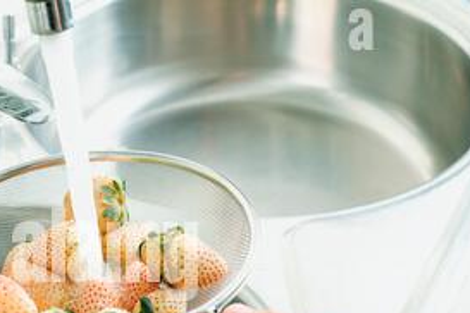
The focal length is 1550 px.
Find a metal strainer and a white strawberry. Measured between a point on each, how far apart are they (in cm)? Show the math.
Metal strainer: at (35, 210), depth: about 95.4 cm
White strawberry: at (183, 260), depth: about 87.0 cm
Offset across the image: about 9.3 cm
Depth offset = 95.4 - 87.0 = 8.4 cm
Distance = sqrt(offset across the image^2 + depth offset^2) = sqrt(9.3^2 + 8.4^2) = 12.5 cm
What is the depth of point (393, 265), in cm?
91.1
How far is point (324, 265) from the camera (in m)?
0.918
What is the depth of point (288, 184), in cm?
118.6
